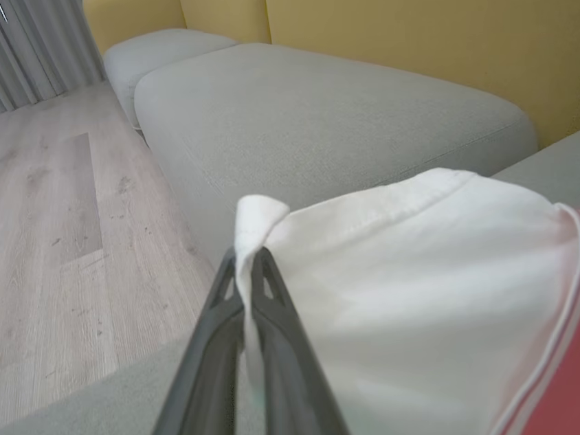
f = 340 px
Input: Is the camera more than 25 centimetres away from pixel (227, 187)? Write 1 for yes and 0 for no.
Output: 1
